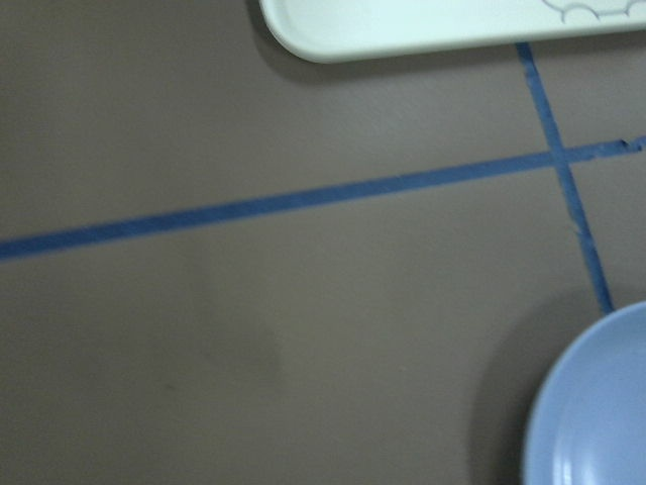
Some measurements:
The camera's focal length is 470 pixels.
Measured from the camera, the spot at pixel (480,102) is 312mm away.
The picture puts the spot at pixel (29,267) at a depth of 265mm.
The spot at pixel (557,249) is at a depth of 308mm.
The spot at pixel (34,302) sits 262mm from the camera.
